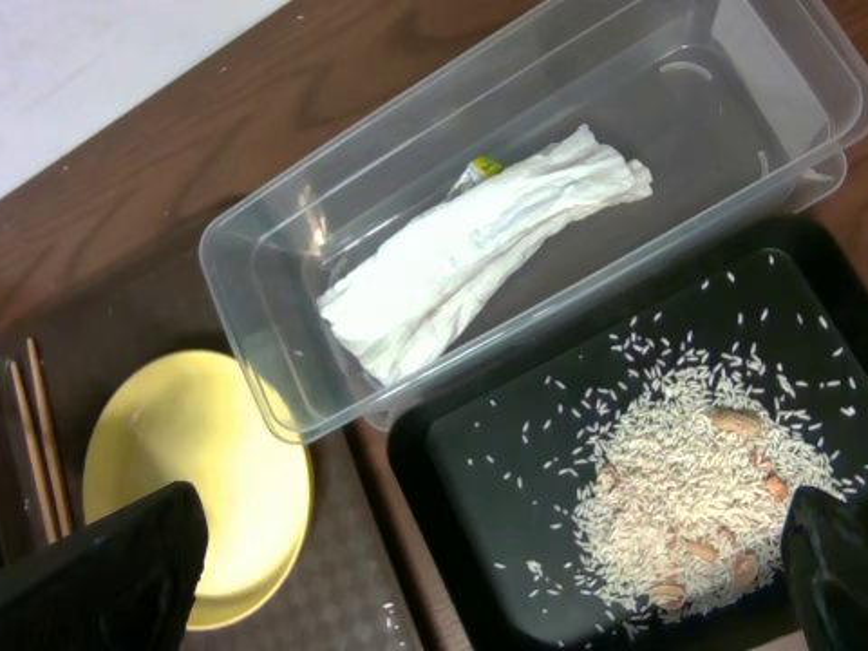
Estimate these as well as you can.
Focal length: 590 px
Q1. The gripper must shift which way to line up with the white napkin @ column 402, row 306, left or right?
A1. left

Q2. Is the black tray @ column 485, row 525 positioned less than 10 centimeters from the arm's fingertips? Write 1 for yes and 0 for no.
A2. 0

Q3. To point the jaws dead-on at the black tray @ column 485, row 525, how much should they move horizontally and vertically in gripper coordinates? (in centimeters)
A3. 0.2 centimeters left and 19.4 centimeters down.

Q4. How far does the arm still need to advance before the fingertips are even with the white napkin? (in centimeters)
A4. Approximately 25.0 centimeters.

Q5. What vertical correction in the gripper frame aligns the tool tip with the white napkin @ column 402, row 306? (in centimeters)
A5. 6.5 centimeters down.

